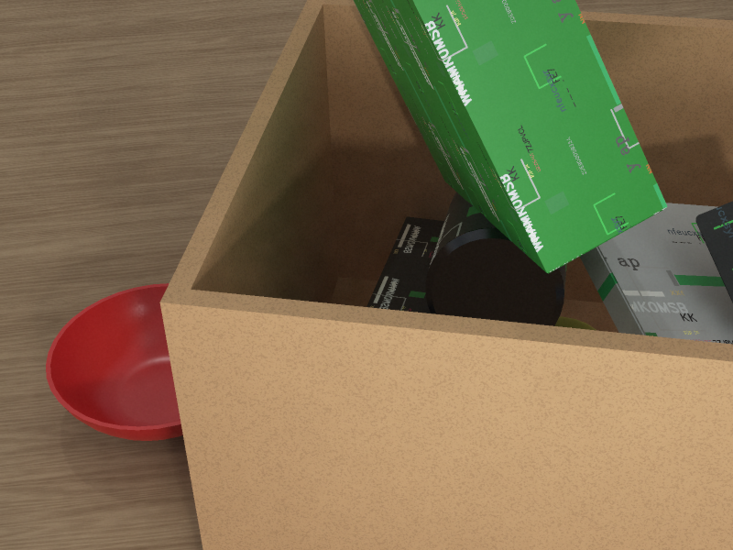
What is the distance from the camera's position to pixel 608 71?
2.531 feet

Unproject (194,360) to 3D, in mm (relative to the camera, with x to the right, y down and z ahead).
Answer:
(-79, 39, 581)

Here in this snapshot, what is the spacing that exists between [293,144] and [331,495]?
21.9cm

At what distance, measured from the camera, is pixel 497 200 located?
1.973 ft

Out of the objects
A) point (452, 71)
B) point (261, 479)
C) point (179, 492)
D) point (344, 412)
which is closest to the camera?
point (452, 71)

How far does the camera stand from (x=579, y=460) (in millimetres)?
574

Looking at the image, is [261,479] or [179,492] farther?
[179,492]

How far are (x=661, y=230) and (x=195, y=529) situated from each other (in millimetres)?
320

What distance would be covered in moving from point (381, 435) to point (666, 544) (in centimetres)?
14.5

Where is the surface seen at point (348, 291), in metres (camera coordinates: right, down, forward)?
(-0.013, 0.012, 0.903)

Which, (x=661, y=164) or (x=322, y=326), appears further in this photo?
(x=661, y=164)

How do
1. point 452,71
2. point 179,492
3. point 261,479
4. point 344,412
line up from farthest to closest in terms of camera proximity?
1. point 179,492
2. point 261,479
3. point 344,412
4. point 452,71

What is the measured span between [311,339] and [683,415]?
0.165 meters

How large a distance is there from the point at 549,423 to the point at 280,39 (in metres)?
0.719

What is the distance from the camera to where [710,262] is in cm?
71.2

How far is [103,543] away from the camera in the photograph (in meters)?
0.737

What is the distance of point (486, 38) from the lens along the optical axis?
0.539 metres

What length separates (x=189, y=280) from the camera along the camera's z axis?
574 mm

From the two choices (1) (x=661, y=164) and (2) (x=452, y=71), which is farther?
(1) (x=661, y=164)

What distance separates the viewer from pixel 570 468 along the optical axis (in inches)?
22.79

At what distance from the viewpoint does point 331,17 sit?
0.785 m

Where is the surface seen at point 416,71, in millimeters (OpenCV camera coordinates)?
(25, -102, 634)

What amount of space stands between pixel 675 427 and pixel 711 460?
0.082 feet
